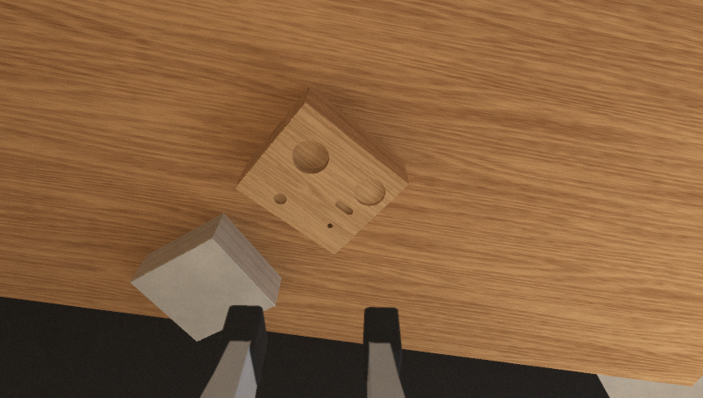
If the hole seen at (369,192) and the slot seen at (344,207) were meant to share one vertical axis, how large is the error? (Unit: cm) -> 3.6 centimeters.
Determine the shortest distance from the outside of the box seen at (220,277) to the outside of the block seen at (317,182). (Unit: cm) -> 7.7 centimeters.
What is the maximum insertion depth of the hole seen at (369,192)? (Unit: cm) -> 0.4 centimeters.
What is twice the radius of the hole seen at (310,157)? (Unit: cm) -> 4.0 centimeters.
